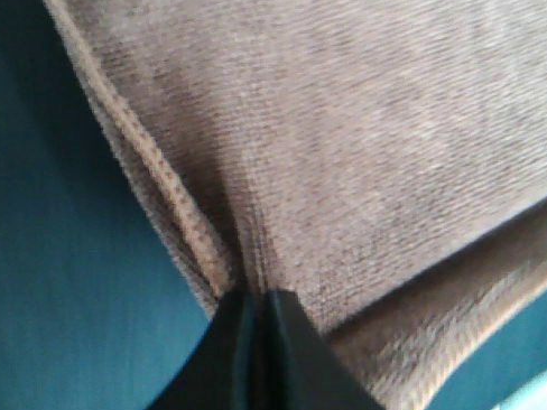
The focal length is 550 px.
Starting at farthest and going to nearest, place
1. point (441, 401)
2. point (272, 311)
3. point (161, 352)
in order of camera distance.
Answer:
point (441, 401) > point (161, 352) > point (272, 311)

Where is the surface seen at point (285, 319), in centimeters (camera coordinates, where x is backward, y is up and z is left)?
(-10.2, -2.1, -0.2)

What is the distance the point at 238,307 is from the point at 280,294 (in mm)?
12

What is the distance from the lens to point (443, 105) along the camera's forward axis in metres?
0.180

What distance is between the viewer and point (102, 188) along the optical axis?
0.132 meters

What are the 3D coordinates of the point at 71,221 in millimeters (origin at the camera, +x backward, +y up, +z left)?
(-131, -4, 48)

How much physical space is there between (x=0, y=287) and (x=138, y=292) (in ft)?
0.110

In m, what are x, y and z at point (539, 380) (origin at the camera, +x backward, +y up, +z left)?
(-0.275, -0.084, -0.128)

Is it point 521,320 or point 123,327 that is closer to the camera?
point 123,327

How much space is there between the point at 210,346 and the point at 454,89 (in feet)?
0.420

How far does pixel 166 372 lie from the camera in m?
0.161

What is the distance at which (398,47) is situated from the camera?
0.557 ft

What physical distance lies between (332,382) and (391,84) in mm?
112

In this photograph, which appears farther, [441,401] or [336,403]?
[441,401]

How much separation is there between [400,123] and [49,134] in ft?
0.340

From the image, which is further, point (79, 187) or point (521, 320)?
point (521, 320)

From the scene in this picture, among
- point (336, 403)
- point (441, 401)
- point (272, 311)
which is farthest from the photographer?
point (441, 401)

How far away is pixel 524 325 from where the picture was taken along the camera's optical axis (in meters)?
0.250

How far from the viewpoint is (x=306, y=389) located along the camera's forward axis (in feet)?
0.264

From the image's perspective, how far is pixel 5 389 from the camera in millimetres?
138

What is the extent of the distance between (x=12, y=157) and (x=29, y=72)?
0.019 metres

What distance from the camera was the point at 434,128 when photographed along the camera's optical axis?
17.9 cm

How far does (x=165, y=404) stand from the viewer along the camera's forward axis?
0.249 feet
